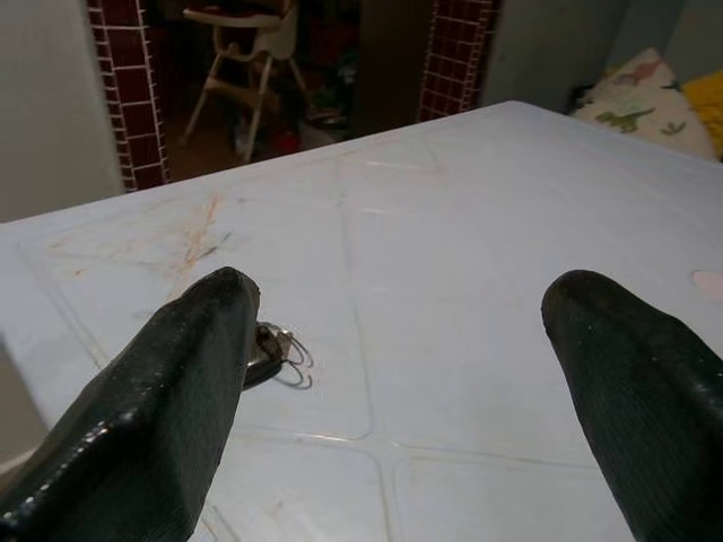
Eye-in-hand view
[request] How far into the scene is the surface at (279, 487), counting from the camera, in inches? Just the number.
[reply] 7.2
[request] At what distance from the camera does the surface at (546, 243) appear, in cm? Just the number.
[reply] 37.7
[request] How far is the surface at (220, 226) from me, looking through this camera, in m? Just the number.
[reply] 0.346
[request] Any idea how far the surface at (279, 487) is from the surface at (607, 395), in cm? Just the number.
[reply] 14.5
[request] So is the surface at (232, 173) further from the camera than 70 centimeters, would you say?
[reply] no
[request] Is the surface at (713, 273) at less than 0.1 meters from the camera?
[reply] no
